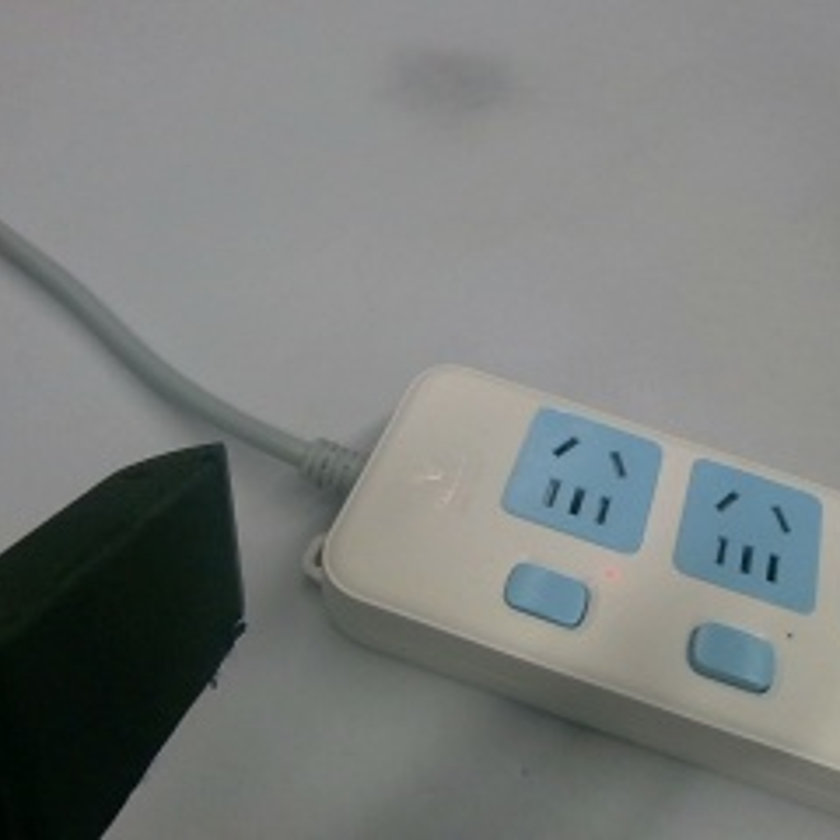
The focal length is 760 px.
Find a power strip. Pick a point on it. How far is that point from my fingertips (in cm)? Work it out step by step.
Where the fingertips would meet: pixel (596, 470), depth ≈ 11.4 cm
Power strip: pixel (621, 575), depth ≈ 17.3 cm
Forward = object depth - fingertip depth = 17.3 - 11.4 = 5.9 cm
Right of the fingertips ≈ 1.1 cm
Down from the fingertips ≈ 2.8 cm
Total distance = √(forward² + right² + down²) = √(5.9² + 1.1² + 2.8²) = 6.6 cm
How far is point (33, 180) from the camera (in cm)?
26.4
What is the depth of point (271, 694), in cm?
17.6
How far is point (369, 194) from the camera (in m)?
0.285
